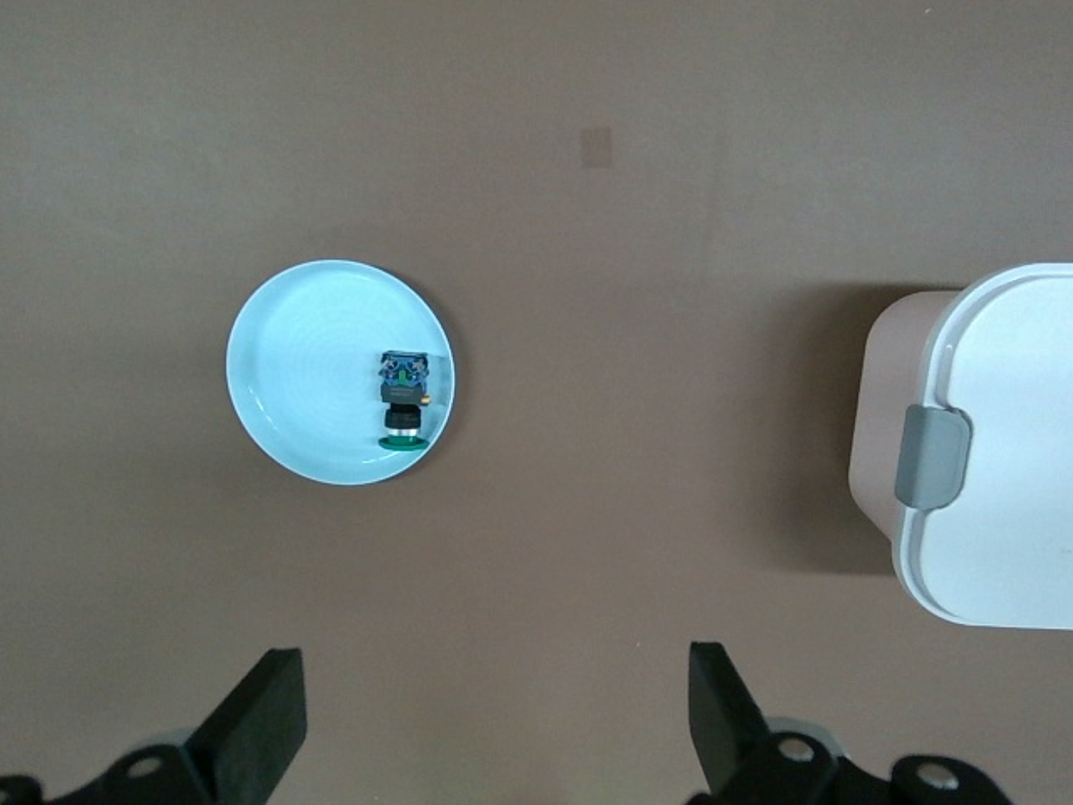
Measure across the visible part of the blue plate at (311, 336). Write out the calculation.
Physical size ≈ 18.4 cm
Opposite edges: (340, 260), (340, 483)
Size in the image = 483 - 260 = 223 px
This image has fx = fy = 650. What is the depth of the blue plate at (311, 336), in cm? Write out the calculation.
Depth = focal length * physical size / size in the image = 650 * 18.4 / 223 = 53.6 cm
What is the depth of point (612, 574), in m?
0.583
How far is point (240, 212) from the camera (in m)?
0.511
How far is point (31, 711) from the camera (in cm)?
61.9
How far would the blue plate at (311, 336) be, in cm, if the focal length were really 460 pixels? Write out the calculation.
Depth = focal length * physical size / size in the image = 460 * 18.4 / 223 = 38.0 cm
